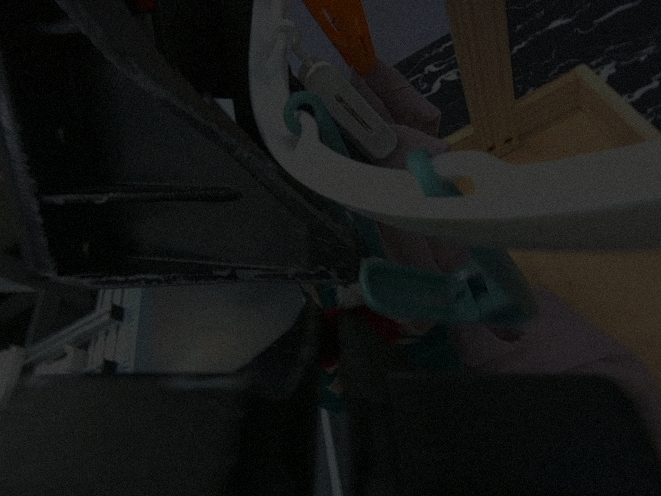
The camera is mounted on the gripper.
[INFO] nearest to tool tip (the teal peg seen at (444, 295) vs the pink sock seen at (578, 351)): The teal peg.
